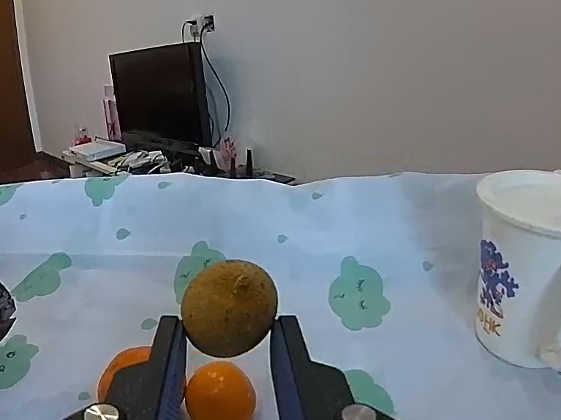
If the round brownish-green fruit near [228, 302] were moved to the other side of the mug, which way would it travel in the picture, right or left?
Right
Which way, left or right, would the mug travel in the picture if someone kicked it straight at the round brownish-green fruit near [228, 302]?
Left
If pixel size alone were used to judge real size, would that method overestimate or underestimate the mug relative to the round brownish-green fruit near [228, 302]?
Underestimate
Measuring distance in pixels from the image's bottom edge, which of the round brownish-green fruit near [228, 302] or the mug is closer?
The round brownish-green fruit
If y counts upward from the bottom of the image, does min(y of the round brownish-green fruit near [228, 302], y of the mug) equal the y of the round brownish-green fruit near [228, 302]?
Yes
